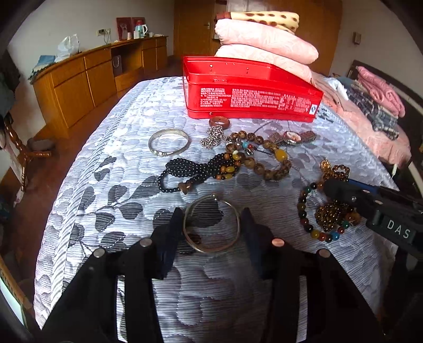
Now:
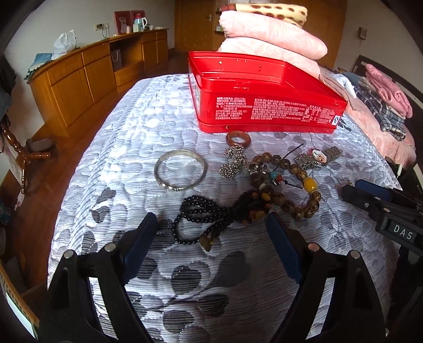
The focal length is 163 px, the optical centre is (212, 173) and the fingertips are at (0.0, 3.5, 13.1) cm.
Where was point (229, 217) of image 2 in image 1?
[204, 171]
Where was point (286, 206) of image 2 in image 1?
[256, 168]
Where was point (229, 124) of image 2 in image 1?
[212, 111]
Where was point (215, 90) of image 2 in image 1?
[199, 82]
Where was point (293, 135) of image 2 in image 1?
[271, 121]
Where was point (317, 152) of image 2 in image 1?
[292, 133]
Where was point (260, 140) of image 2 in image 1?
[239, 124]
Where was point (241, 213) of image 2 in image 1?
[215, 168]
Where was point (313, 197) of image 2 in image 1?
[283, 164]
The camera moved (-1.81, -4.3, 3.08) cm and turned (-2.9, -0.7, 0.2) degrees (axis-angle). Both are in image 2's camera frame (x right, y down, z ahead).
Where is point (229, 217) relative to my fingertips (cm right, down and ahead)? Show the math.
Match in image 1: (204, 171)
Lens distortion: small
Without the rotation = (204, 171) rotated by (2.9, 0.7, -0.2) degrees = (206, 163)
Parallax in y = 163 - 217 = -54 px
Pixels from centre = 163 - 173 = -10 px
Depth = (focal length · move down - pixels from centre · move ahead) / parallax = (163 · (-4.3) - (-10) · 3.08) / (-54) = (-700.9 - (-30.8)) / (-54) = -670.1 / (-54) = 12.4 cm
Right of the camera ≈ 1.3 cm
Down from the camera ≈ 3.5 cm
From the fingertips = (right, down, depth) - fingertips = (1.3, 3.5, 12.4) - (0.0, 3.5, 13.1) = (1.3, 0.0, -0.7) cm
Between the fingers? yes
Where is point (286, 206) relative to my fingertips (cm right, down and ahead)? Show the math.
Match in image 1: (256, 168)
Lens distortion: too large to triangulate
Estimated depth ≈ 13.0 cm
Right of the camera ≈ 6.5 cm
Down from the camera ≈ 2.9 cm
From the fingertips = (right, down, depth) - fingertips = (6.5, 2.9, 13.0) - (0.0, 3.5, 13.1) = (6.5, -0.6, -0.1) cm
Between the fingers? no
